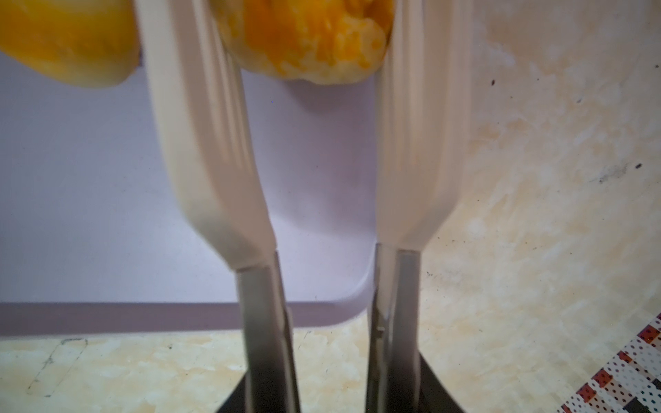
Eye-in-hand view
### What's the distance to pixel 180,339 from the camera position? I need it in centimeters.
Roughly 15 centimetres

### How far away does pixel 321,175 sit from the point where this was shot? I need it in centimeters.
Roughly 12 centimetres

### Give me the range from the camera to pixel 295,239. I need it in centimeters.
Roughly 13 centimetres

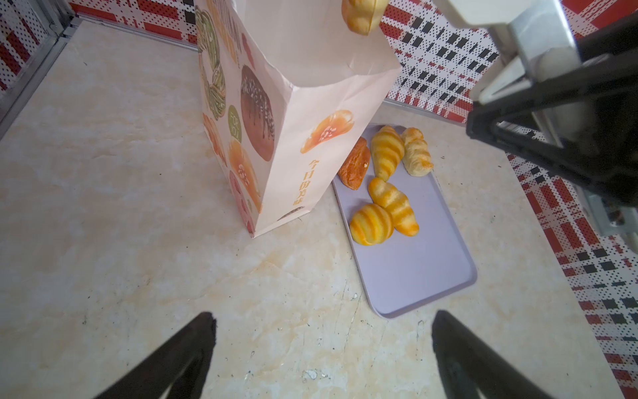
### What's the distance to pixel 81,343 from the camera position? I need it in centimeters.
Roughly 24 centimetres

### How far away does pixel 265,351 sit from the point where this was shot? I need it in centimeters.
Roughly 30 centimetres

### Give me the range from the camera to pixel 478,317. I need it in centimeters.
Roughly 43 centimetres

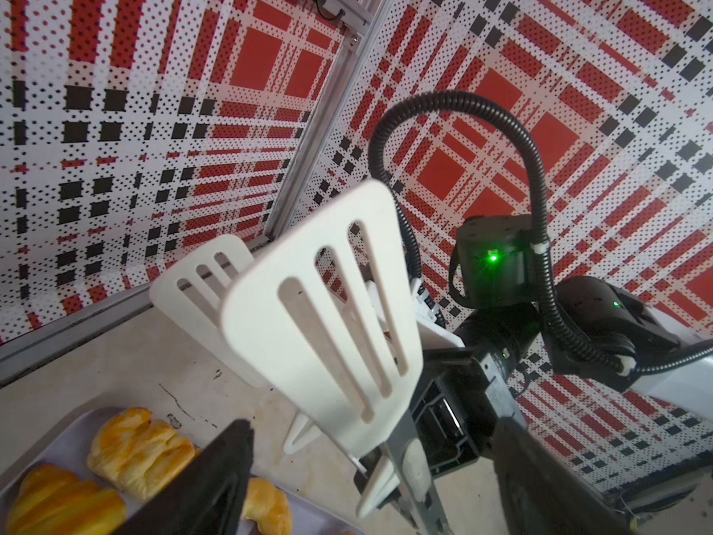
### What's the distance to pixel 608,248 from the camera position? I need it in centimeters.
Roughly 51 centimetres

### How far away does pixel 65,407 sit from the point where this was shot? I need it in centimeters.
Roughly 35 centimetres

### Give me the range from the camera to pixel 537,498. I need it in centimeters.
Roughly 7 centimetres

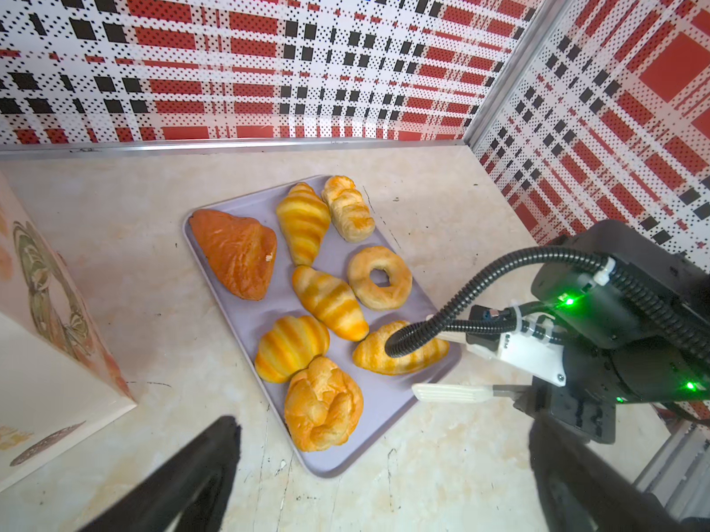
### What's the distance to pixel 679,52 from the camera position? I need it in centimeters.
Roughly 42 centimetres

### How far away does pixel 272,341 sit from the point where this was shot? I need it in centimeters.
Roughly 36 centimetres

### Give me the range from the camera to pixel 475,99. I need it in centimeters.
Roughly 71 centimetres

